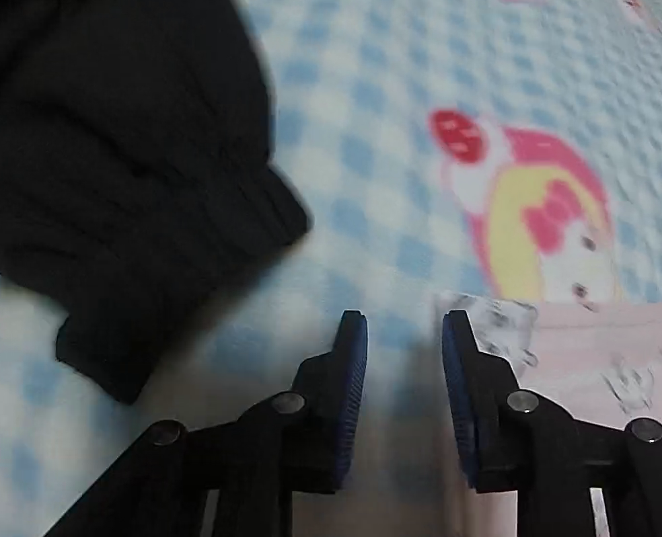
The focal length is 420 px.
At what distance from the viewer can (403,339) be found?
137mm

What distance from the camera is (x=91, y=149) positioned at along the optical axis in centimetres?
9.1

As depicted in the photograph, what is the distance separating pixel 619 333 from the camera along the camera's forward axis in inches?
5.97

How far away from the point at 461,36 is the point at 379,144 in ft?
0.402

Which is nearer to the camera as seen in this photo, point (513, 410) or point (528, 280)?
point (513, 410)

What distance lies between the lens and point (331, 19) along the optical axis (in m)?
0.179

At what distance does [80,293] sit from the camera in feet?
0.283

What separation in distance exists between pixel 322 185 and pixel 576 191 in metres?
0.144

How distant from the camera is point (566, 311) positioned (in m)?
0.151

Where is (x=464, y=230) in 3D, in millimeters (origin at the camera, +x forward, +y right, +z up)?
(163, 55, 15)

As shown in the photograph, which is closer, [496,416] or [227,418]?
[496,416]

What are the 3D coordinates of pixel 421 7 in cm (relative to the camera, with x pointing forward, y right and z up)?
(21.3, 5.1, 15.9)

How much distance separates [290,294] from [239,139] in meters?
0.049

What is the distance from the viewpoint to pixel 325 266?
135mm

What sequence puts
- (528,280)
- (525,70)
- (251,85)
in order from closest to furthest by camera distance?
(251,85) → (528,280) → (525,70)

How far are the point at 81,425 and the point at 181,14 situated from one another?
0.134m

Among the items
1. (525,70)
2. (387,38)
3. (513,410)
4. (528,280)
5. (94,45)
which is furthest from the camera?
(525,70)

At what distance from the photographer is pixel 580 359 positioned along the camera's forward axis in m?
0.143

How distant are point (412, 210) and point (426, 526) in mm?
116

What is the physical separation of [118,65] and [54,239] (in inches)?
2.05

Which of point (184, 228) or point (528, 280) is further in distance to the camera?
point (528, 280)

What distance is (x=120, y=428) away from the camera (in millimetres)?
94

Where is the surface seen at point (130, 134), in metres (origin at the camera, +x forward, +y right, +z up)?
(0.096, -0.054, 0.033)
